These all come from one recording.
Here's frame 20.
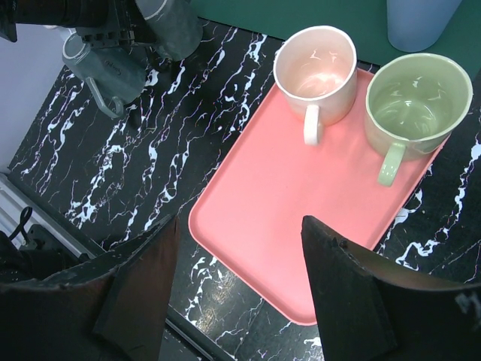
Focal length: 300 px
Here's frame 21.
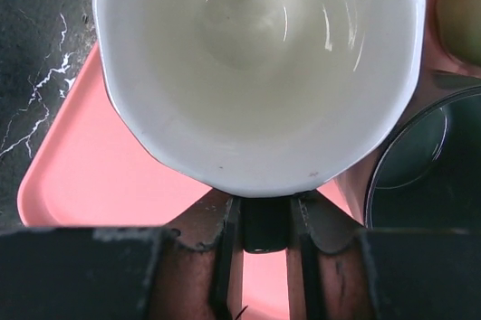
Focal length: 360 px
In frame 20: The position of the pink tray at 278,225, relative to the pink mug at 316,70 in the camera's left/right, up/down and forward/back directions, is 2.0 inches left, 7.9 inches down and 0.3 inches back.
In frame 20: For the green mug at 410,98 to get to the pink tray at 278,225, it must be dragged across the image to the left.
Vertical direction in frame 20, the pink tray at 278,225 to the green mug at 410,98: up.
